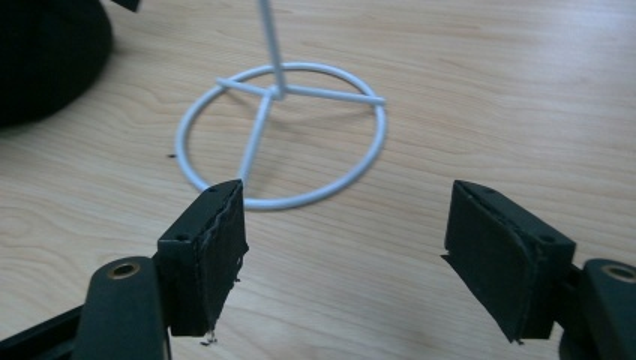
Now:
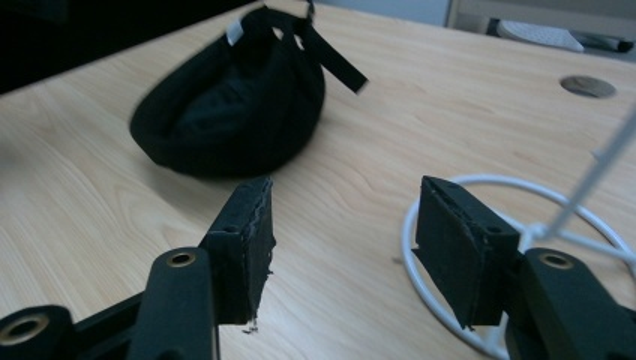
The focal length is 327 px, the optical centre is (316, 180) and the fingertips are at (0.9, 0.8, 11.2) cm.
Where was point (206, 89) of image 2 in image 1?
out of view
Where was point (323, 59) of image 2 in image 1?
out of view
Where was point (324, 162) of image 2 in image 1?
[115, 90]
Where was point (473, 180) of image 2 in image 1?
[257, 72]
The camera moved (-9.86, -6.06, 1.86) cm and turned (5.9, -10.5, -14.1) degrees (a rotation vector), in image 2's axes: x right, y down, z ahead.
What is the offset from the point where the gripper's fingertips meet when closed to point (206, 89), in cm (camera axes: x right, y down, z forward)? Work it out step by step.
Match in image 1: out of view, so can't triangulate
Estimated depth ≈ 31.3 cm
Right of the camera = (x - centre x) * depth / focal length = (206 - 316) * 31.3 / 327 = -10.5 cm
Down from the camera = (y - centre y) * depth / focal length = (89 - 180) * 31.3 / 327 = -8.7 cm
From the fingertips = (right, down, depth) - fingertips = (-10.5, -8.7, 31.3) - (0.9, 0.8, 11.2) = (-11.4, -9.5, 20.1) cm
Would closing now pinch that exact spot? no
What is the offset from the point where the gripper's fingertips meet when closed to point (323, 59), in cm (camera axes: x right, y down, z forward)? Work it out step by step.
Match in image 1: out of view, so can't triangulate
Estimated depth ≈ 28.4 cm
Right of the camera = (x - centre x) * depth / focal length = (323 - 316) * 28.4 / 327 = 0.6 cm
Down from the camera = (y - centre y) * depth / focal length = (59 - 180) * 28.4 / 327 = -10.5 cm
From the fingertips = (right, down, depth) - fingertips = (0.6, -10.5, 28.4) - (0.9, 0.8, 11.2) = (-0.3, -11.3, 17.2) cm
Would closing now pinch that exact spot? no
